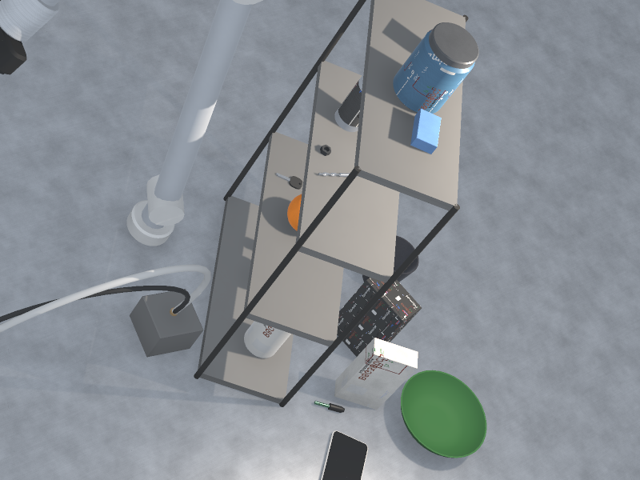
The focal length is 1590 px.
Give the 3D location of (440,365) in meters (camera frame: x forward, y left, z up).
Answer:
(3.084, -0.234, -0.243)

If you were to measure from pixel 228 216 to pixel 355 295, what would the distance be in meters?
0.301

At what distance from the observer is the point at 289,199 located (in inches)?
111.73

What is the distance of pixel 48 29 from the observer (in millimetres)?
3121

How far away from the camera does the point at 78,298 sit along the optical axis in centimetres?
250.5

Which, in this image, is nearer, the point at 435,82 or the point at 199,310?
the point at 435,82

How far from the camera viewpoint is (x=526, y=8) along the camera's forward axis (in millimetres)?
3827

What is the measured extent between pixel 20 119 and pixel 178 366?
56.6 centimetres

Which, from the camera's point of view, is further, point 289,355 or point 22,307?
point 289,355

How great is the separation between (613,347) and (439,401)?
0.490 metres

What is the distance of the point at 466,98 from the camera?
11.651 feet

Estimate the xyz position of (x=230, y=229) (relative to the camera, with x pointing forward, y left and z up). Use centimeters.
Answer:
(302.2, 17.1, 2.1)

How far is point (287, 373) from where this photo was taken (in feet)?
9.493

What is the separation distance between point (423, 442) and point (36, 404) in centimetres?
73.6

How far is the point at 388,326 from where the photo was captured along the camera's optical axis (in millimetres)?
2912

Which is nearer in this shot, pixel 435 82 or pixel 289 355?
pixel 435 82

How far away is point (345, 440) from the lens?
9.434 ft
